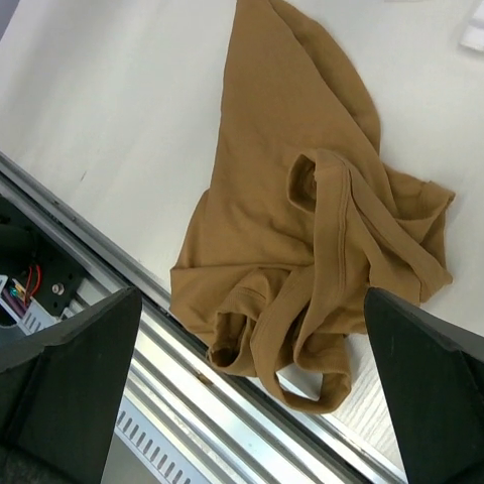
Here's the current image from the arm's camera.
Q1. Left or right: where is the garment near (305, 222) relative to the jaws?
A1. The garment near (305, 222) lies to the gripper's right.

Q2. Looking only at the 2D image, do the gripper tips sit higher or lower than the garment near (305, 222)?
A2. In the 2D image, the gripper tips appear lower than the garment near (305, 222).

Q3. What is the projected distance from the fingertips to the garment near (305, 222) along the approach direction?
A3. The approach depth from the fingertips to the garment near (305, 222) is about 16.7 cm.

